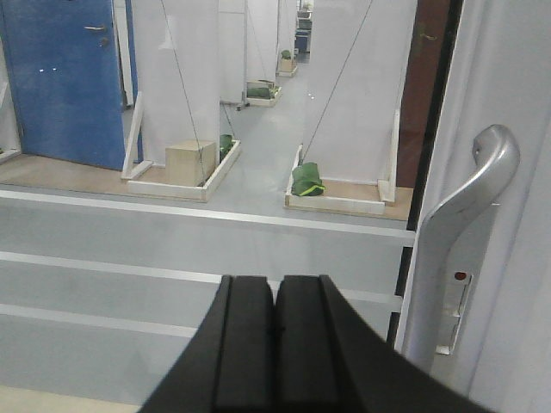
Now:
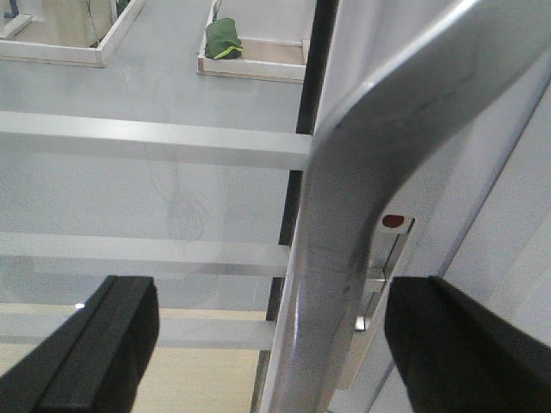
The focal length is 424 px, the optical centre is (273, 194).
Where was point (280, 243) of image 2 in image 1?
[395, 293]
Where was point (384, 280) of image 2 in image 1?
[459, 316]
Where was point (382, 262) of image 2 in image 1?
[455, 306]
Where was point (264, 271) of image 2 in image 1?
[385, 309]
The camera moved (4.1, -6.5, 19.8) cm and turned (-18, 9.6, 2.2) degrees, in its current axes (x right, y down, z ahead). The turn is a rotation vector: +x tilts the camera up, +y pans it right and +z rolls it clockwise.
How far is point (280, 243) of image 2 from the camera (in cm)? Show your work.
Match in image 1: (395, 293)
Lens distortion: small
With the camera's turn undone = (395, 293) rotated by (18, -9.6, -2.2) degrees = (320, 154)
Disparity in y = 154 − 243 = -89 px
Pixels from centre = 154 − 194 = -40 px
Depth = (focal length × move down − pixels from centre × move ahead) ÷ disparity = (424 × (-6.5) − (-40) × 19.8) ÷ (-89) = (-2756 − (-792)) ÷ (-89) = -1964 ÷ (-89) = 22.1 cm
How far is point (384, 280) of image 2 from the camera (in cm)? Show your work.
Match in image 1: (459, 316)
Lens distortion: small
With the camera's turn undone = (459, 316) rotated by (18, -9.6, -2.2) degrees = (376, 171)
Disparity in y = 171 − 280 = -109 px
Pixels from centre = 171 − 194 = -23 px
Depth = (focal length × move down − pixels from centre × move ahead) ÷ disparity = (424 × (-6.5) − (-23) × 19.8) ÷ (-109) = (-2756 − (-455.4)) ÷ (-109) = -2300.6 ÷ (-109) = 21.1 cm
